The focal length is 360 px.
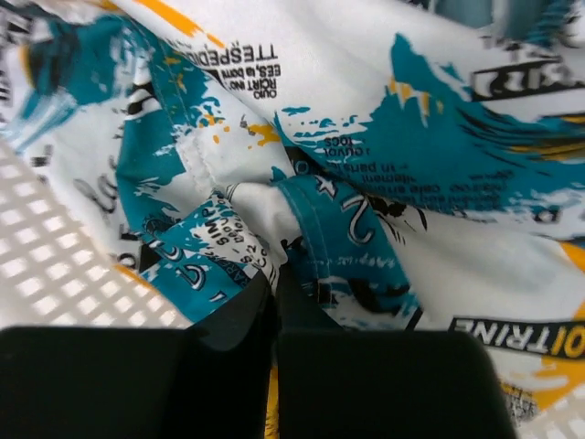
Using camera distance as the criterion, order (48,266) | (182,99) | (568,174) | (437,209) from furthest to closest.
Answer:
(48,266) > (182,99) > (437,209) > (568,174)

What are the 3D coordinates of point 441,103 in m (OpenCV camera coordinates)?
(0.039, -0.032, 0.094)

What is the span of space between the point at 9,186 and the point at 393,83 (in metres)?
0.171

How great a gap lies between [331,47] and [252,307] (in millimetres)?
73

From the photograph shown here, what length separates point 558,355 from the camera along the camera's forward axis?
0.138 meters

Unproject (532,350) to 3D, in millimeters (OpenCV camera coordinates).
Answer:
(95, 50, 140)

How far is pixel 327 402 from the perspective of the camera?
30 millimetres

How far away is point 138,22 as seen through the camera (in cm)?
12.4

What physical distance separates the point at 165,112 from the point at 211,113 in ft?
0.062

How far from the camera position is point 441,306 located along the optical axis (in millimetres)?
141

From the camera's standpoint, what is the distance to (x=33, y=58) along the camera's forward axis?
12.6 centimetres

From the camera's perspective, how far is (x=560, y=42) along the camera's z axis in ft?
0.355

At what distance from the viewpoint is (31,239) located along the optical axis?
0.159 m

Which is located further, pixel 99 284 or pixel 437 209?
pixel 99 284

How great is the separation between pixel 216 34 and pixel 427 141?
2.80 inches

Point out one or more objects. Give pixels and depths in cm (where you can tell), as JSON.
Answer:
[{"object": "white mesh basket", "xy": [41, 265]}, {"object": "shorts", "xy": [384, 137], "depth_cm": 10.7}]

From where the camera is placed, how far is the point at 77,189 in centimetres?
14.8

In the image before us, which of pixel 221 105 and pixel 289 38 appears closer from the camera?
pixel 289 38
